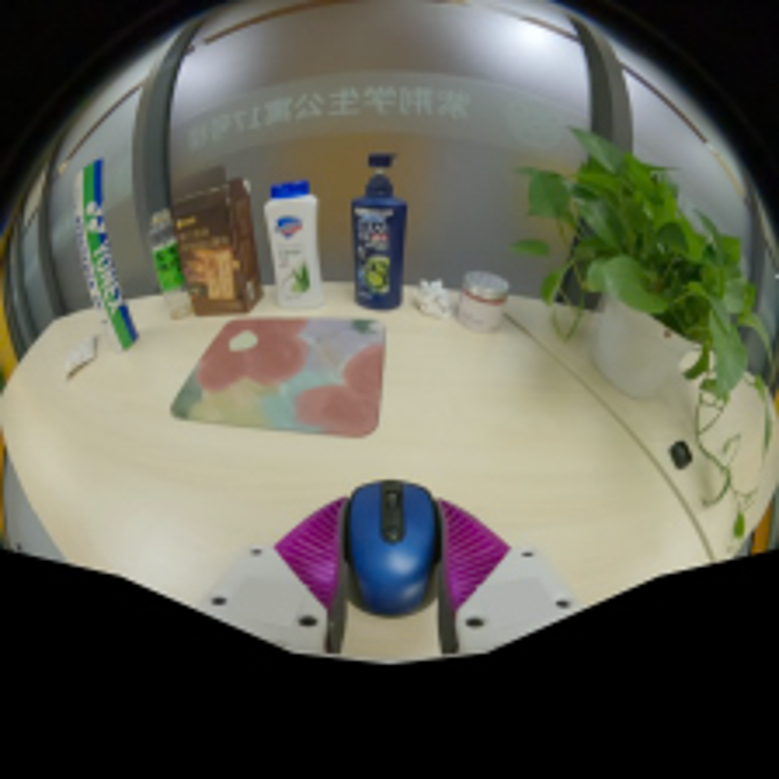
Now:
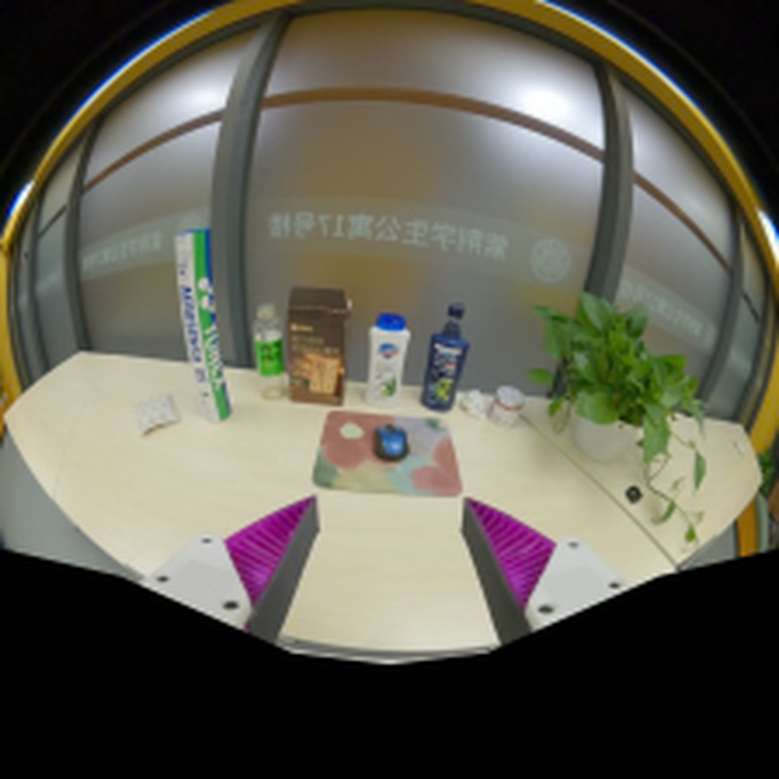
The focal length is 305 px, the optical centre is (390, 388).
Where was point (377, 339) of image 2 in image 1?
[272, 213]
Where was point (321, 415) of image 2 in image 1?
[218, 326]
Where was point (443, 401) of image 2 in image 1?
[382, 294]
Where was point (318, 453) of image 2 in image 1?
[191, 373]
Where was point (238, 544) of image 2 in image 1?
on the gripper
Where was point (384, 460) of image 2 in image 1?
[267, 378]
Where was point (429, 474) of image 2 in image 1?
[327, 398]
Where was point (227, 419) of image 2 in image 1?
[131, 347]
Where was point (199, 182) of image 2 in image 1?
[132, 129]
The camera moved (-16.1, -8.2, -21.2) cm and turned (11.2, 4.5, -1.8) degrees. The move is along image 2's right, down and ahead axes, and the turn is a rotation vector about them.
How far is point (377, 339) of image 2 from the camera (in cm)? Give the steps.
Same point in image 1: (272, 213)
Lens distortion: too large to triangulate
Depth by eye ≈ 58.8 cm
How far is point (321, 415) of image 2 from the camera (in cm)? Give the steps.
Same point in image 1: (218, 326)
Lens distortion: too large to triangulate
Depth by eye ≈ 63.0 cm
